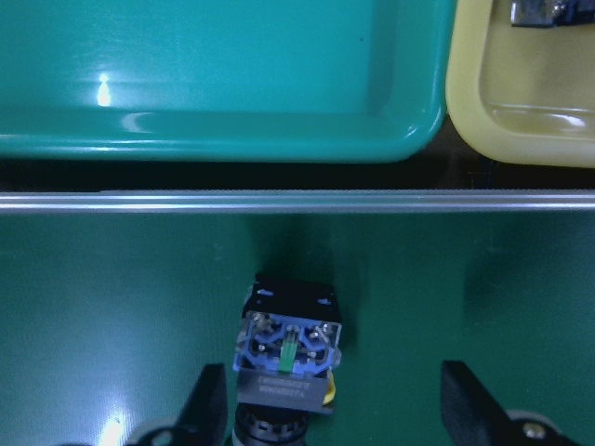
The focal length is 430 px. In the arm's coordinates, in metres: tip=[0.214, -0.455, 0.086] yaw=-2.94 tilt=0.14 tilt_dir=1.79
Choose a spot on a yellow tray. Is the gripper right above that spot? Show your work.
Yellow tray: at (522, 83)
Going straight down, the gripper lands at: (331, 378)
Error right in the picture ≈ 0.101 m
Error up in the picture ≈ 0.108 m
Picture right, in the arm's axes = (cos(yaw), sin(yaw)) = (cos(-2.94), sin(-2.94)) = (-0.980, -0.200)
Picture up, in the arm's axes = (-sin(yaw), cos(yaw)) = (0.200, -0.980)
Move = error right * picture right + error up * picture up = 0.101 * (-0.980, -0.200) + 0.108 * (0.200, -0.980) = (-0.077, -0.126) m
New position = tip + move = (0.214, -0.455) + (-0.077, -0.126) = (0.137, -0.581) m
Length of the move = sqrt((-0.077)^2 + (-0.126)^2) = 0.148 m
Lined up (within 0.02 m)? 0.148 >= 0.02, so no
